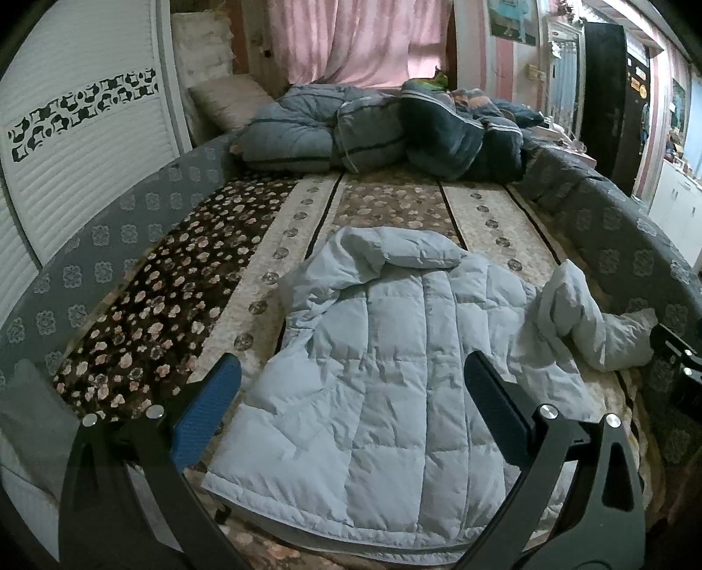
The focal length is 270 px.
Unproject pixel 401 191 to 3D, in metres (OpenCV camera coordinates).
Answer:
(0.194, -0.332, 0.977)

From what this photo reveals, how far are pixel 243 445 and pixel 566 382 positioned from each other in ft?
1.636

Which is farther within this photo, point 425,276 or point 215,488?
point 425,276

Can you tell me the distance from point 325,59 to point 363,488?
225.8 cm

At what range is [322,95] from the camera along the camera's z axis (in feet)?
3.939

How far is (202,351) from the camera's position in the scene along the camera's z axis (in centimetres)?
51.3

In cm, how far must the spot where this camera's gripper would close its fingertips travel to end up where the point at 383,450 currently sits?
26.8

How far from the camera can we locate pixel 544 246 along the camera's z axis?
67.9 centimetres

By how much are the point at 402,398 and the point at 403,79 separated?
219.9cm

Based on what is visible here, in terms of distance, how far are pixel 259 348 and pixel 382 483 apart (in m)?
0.354

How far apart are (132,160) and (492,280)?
1.524m

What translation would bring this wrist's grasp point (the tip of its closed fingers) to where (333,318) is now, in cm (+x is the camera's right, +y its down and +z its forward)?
(-3.0, 3.8, 37.9)

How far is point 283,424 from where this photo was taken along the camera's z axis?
32.0cm

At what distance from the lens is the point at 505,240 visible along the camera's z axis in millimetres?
726

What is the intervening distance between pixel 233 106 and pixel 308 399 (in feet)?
5.852

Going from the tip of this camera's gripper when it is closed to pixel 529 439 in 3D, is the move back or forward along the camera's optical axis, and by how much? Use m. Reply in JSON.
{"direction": "back", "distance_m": 0.072}

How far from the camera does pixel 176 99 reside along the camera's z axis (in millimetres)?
1021

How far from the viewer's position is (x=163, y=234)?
2.901 feet

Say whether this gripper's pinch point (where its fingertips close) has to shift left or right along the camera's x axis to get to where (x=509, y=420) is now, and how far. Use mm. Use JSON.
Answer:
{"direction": "right", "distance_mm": 54}

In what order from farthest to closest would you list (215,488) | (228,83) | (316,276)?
(228,83) > (316,276) > (215,488)

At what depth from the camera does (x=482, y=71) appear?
1.427 metres

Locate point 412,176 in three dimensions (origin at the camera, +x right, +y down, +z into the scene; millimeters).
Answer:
(268, -444, 1095)

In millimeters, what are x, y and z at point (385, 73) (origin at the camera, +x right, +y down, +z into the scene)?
(267, -1551, 1606)

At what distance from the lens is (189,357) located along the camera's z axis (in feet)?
1.643

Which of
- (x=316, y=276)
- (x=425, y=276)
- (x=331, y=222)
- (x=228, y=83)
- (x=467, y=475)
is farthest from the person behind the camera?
(x=228, y=83)

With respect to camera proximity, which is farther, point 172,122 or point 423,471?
point 172,122
